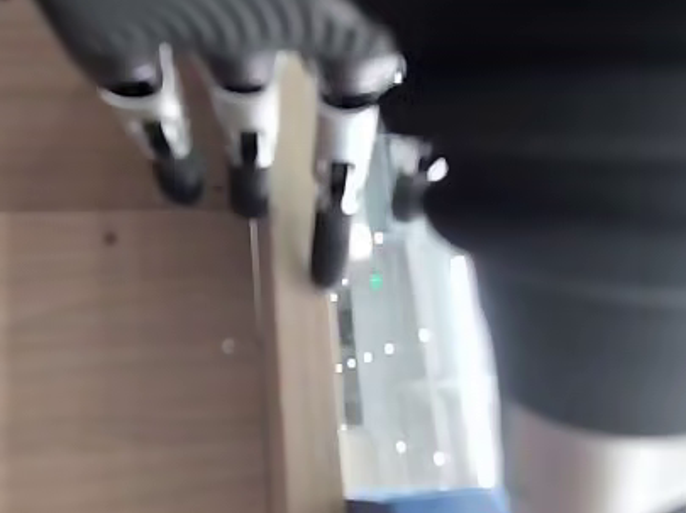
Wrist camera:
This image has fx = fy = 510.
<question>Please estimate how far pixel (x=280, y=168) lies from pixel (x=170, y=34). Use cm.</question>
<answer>7.5</answer>
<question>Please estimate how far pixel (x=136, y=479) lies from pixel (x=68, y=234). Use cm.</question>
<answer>22.6</answer>
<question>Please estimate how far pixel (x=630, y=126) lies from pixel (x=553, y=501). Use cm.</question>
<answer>4.7</answer>
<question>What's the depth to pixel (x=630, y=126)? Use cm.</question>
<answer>4.6</answer>
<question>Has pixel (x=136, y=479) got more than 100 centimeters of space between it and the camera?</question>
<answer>nope</answer>
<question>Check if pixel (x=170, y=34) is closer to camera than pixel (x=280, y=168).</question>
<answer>yep</answer>
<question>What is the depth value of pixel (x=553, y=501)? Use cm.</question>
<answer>6.5</answer>
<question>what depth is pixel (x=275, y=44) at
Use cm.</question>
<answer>6.9</answer>
